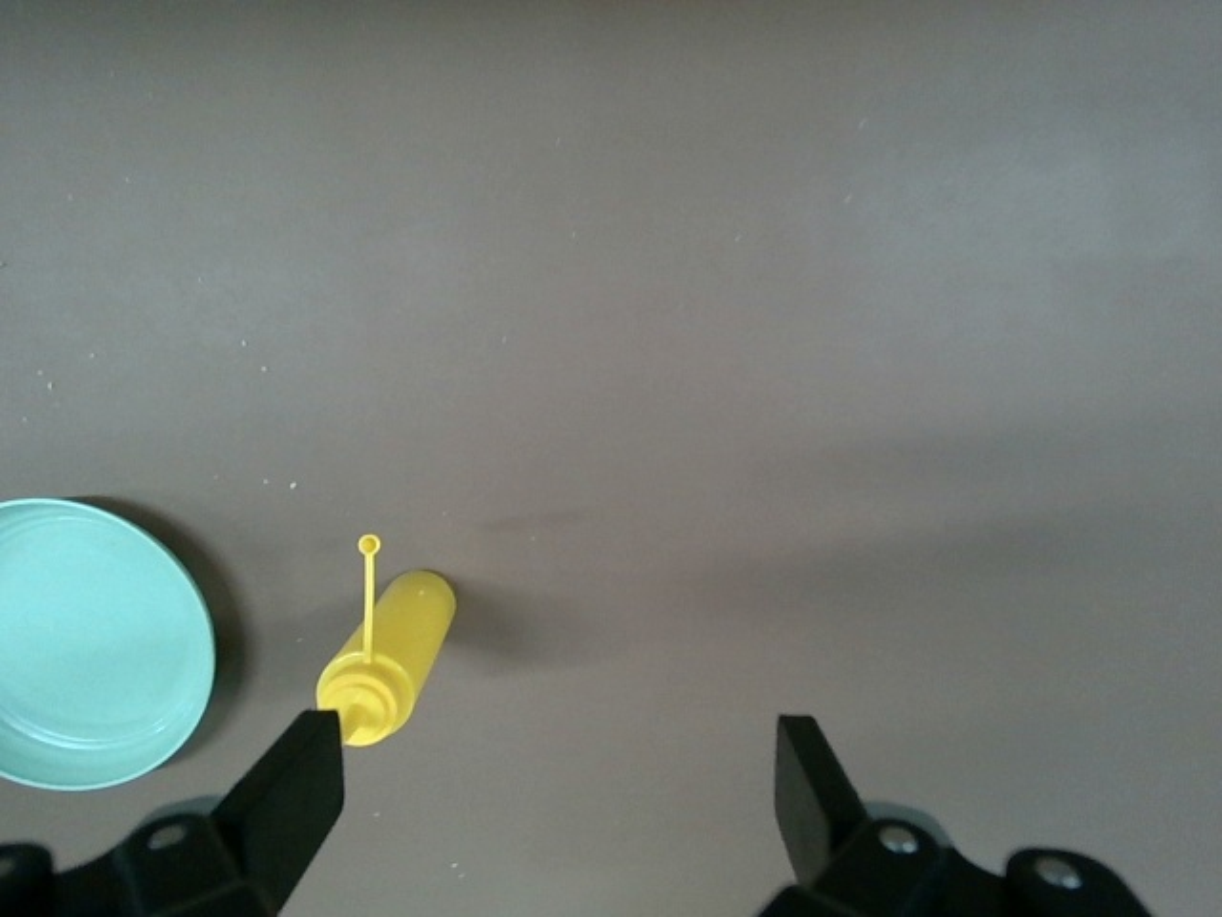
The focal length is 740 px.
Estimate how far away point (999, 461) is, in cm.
48.6
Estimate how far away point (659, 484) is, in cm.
48.4
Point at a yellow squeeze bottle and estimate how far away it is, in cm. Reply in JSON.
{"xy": [371, 682], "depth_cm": 35.0}
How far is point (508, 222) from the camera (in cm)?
45.6
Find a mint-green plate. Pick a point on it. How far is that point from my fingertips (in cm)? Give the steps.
Where the fingertips would meet: pixel (567, 731), depth ≈ 16.4 cm
Mint-green plate: pixel (107, 650), depth ≈ 49.2 cm
Forward = object depth − fingertip depth = 49.2 − 16.4 = 32.8 cm
Right of the fingertips ≈ -33.1 cm
Down from the fingertips ≈ 6.7 cm
Straight-line distance = √(forward² + right² + down²) = √(32.8² + (-33.1)² + 6.7²) = 47.1 cm
